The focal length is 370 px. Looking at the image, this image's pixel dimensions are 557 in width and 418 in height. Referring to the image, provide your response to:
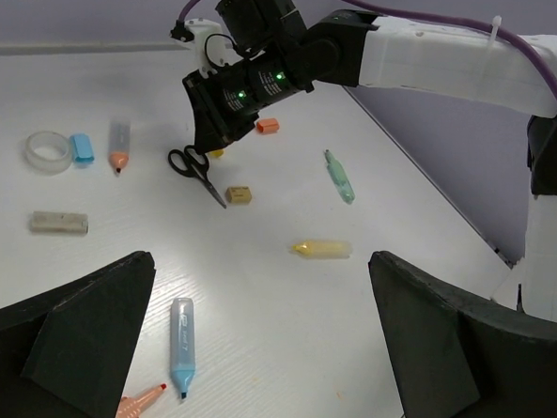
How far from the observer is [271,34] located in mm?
378

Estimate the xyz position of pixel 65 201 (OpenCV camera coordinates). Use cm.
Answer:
(-24.8, -0.9, 42.2)

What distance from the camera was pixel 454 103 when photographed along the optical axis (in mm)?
770

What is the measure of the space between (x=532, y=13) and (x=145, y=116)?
67.3 cm

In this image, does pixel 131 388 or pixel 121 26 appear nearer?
pixel 131 388

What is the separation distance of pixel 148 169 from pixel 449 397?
1.572 ft

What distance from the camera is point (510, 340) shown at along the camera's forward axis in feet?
0.204

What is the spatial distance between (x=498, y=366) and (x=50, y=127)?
544 millimetres

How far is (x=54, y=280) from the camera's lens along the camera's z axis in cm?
36.9

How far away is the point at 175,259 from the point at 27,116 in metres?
0.269

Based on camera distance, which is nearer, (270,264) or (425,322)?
(425,322)

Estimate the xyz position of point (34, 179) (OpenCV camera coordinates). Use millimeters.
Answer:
(-284, -34, 421)

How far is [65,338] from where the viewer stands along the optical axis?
8.8 cm

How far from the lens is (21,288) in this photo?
13.84 inches

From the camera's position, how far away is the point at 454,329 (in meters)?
0.081

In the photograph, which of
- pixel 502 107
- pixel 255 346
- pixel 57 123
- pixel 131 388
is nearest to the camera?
pixel 131 388

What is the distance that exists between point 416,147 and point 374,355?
0.543 meters

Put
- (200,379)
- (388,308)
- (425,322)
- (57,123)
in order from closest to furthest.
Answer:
1. (425,322)
2. (388,308)
3. (200,379)
4. (57,123)

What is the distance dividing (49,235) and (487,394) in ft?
1.421

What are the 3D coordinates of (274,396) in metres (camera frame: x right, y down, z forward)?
(-0.004, 0.204, 0.393)

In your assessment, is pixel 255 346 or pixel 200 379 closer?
pixel 200 379

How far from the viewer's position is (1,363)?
6.8cm

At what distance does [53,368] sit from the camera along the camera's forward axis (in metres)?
0.083
